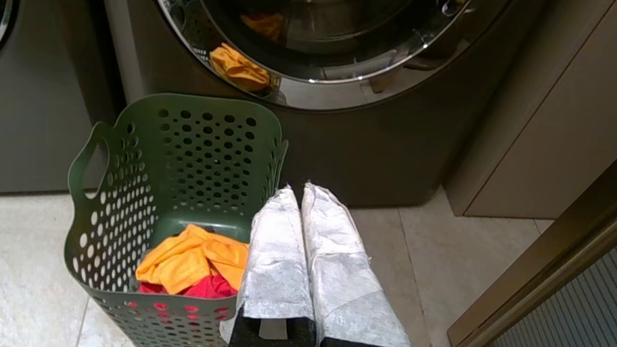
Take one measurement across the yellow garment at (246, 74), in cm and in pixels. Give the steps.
Actual size ~ 11.0 cm
Opposite edges: (211, 51), (266, 88)
Size in pixels = sqrt((266 - 211)**2 + (88 - 51)**2) = 66 px
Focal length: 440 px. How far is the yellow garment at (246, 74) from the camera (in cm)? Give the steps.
Distance = focal length * actual size / size in pixels = 440 * 11.0 / 66 = 73.3 cm
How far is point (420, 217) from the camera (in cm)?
106.0
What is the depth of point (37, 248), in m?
0.933
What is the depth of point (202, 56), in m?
0.710
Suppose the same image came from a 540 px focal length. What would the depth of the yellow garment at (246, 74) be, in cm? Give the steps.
Distance = focal length * actual size / size in pixels = 540 * 11.0 / 66 = 90.0 cm
